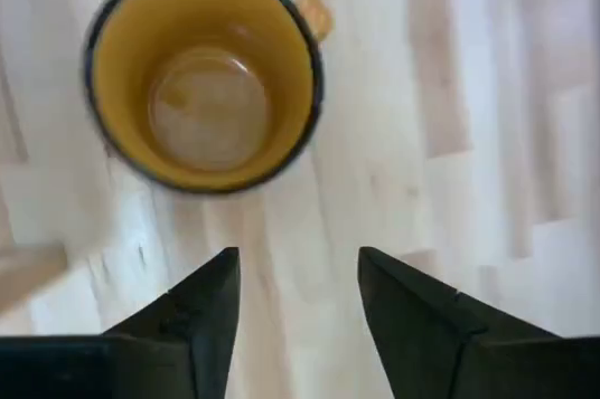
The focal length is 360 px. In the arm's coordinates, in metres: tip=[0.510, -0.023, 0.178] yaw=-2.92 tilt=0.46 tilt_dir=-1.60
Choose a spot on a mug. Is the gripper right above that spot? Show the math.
Mug: pixel (204, 92)
Spot straight below the gripper: (256, 247)
Offset right in the picture ≈ -0.040 m
Offset up in the picture ≈ 0.114 m
Picture right, in the arm's axes = (cos(yaw), sin(yaw)) = (cos(-2.92), sin(-2.92)) = (-0.976, -0.220)
Picture up, in the arm's axes = (-sin(yaw), cos(yaw)) = (0.220, -0.976)
Move = offset right · picture right + offset up · picture up = -0.040 · (-0.976, -0.220) + 0.114 · (0.220, -0.976) = (0.064, -0.102) m
Target = tip + move = (0.510, -0.023) + (0.064, -0.102) = (0.574, -0.125) m
Length of the move = √(0.064² + (-0.102)²) = 0.120 m
Lined up (within 0.02 m)? 0.120 ≥ 0.02, so no
